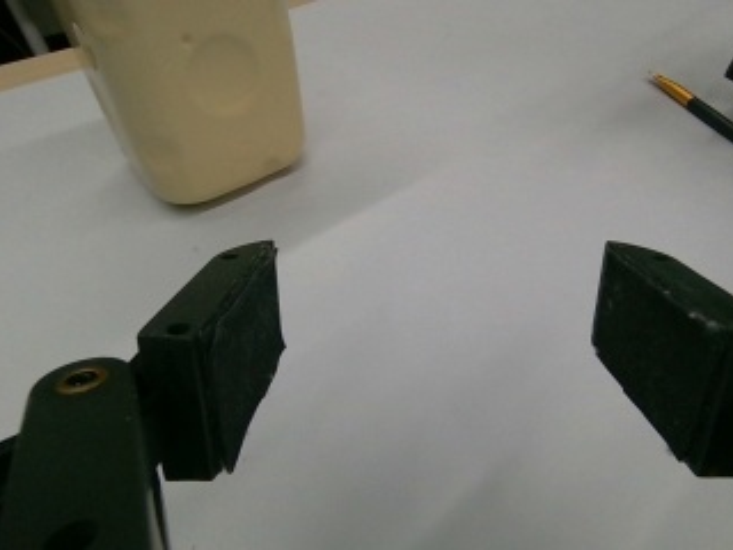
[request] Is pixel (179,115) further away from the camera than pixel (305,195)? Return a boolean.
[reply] false
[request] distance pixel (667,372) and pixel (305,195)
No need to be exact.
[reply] Roughly 20 cm in a straight line.
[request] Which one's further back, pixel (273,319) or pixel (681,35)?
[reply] My answer is pixel (681,35).
